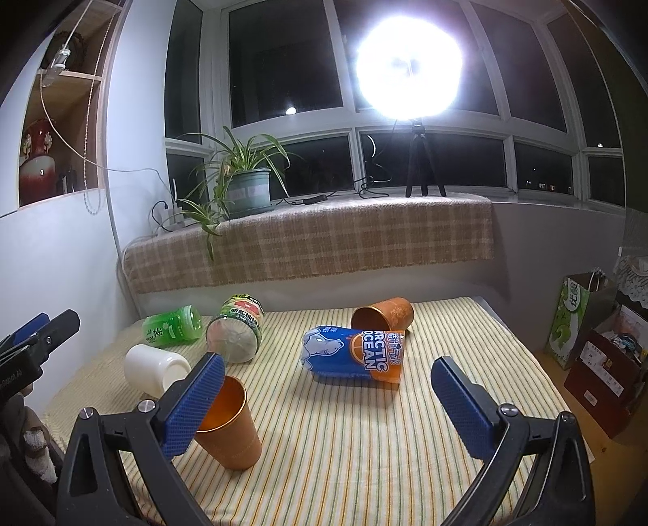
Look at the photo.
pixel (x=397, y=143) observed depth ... 107.5 cm
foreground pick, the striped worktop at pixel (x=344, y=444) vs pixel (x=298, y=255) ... The striped worktop at pixel (x=344, y=444)
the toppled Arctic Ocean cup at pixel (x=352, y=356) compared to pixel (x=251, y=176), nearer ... The toppled Arctic Ocean cup at pixel (x=352, y=356)
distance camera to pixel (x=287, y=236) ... 48.2 cm
